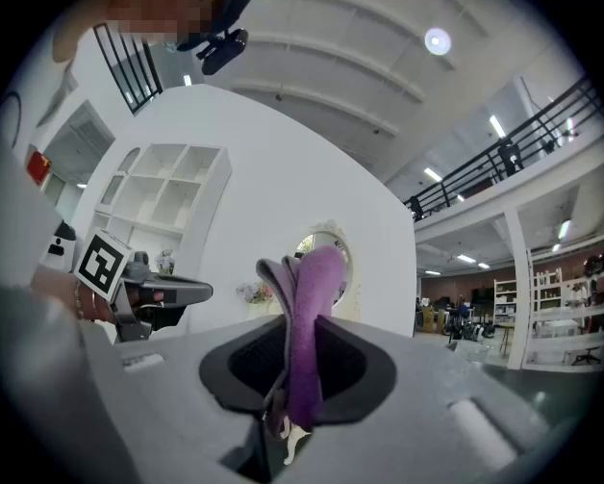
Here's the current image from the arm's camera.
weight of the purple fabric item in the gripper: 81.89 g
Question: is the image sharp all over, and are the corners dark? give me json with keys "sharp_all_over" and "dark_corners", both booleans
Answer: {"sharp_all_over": false, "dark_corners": true}

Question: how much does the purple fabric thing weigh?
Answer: 81.89 g

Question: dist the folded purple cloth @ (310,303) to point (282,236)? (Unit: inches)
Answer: About 37.7 in

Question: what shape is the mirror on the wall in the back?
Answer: round or oval

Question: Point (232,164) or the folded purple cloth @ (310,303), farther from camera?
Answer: Point (232,164)

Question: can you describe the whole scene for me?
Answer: a gripper is holding a folded piece of purple and grey fabric in a big indoor space, seen through a fisheye lens. behind it are white walls with a white shelf unit and a decorative mirror, and on the right there's a railed upper level above an open area with shelves and furniture. another gripper-like device with a black and white square marker is on the left.

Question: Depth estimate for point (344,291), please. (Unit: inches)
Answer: About 41.7 in

